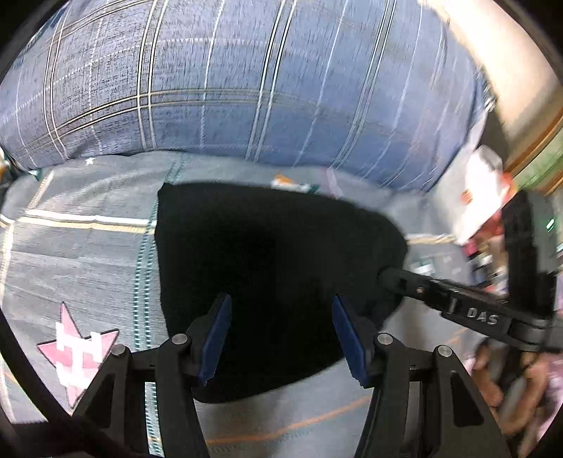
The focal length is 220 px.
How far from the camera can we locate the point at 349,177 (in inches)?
15.00

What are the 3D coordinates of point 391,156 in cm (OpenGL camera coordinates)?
(22.1, 17.0, -36.7)

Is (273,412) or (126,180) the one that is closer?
(273,412)

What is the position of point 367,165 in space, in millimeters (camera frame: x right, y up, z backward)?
(169, 148, -378)

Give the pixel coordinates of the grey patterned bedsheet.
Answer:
(81, 260)

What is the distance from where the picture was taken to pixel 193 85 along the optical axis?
0.650ft

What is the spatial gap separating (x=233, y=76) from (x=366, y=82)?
202mm

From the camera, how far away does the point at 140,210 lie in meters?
0.198

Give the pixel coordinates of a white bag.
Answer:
(481, 198)

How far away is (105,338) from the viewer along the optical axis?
127mm

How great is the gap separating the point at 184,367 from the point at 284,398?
0.470 feet

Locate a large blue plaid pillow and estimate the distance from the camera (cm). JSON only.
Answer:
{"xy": [245, 87], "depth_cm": 22.3}

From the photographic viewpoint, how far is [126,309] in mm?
148

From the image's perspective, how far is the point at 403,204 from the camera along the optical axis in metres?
0.402

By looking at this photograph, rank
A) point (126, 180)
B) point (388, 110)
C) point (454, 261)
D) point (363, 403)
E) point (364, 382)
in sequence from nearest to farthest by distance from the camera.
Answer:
point (364, 382)
point (363, 403)
point (126, 180)
point (388, 110)
point (454, 261)

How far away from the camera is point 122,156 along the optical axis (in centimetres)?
22.5

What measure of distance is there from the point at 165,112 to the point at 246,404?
33.3cm

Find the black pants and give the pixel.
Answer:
(274, 267)

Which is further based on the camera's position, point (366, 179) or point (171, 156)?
point (366, 179)

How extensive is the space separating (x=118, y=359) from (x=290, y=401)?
16.3 centimetres

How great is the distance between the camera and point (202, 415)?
5.07 inches
